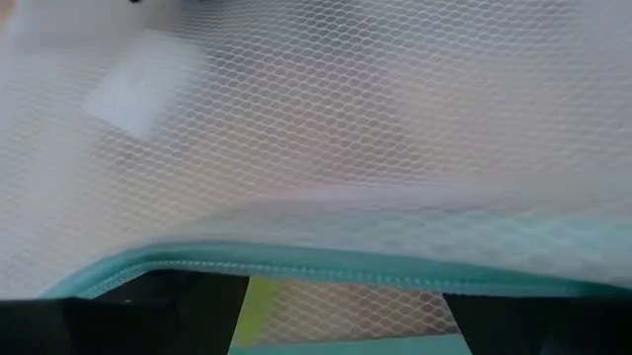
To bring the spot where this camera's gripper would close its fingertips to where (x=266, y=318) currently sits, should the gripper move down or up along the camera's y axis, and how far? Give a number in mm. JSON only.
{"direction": "down", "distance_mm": 32}

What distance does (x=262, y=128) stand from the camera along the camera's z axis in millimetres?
134

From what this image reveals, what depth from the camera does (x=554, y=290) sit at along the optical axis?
60mm

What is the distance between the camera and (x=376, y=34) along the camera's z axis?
5.45 inches

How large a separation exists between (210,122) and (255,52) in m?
0.037

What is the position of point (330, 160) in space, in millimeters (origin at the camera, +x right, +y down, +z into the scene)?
(6, -7, 128)

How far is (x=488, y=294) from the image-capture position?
0.244ft

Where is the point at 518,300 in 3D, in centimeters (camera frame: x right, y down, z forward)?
(4.2, 2.5, 6.5)

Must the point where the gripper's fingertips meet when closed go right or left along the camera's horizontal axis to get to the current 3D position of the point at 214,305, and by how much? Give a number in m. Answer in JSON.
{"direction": "left", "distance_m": 0.034}

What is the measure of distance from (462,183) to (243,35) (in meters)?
0.114

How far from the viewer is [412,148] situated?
12.5 centimetres

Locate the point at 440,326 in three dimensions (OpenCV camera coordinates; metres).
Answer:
(0.043, 0.051, 0.109)

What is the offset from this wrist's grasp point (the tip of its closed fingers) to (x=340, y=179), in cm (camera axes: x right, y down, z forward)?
(-0.1, -1.8, 1.6)

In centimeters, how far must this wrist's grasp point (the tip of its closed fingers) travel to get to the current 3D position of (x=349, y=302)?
2.7

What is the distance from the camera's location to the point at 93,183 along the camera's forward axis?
0.449 feet

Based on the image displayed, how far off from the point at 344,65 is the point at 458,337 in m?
0.112

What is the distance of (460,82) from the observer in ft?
0.429

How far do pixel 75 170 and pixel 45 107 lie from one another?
0.042 m

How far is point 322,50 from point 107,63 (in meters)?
0.105

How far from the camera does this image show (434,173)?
122 millimetres

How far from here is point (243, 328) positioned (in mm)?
114
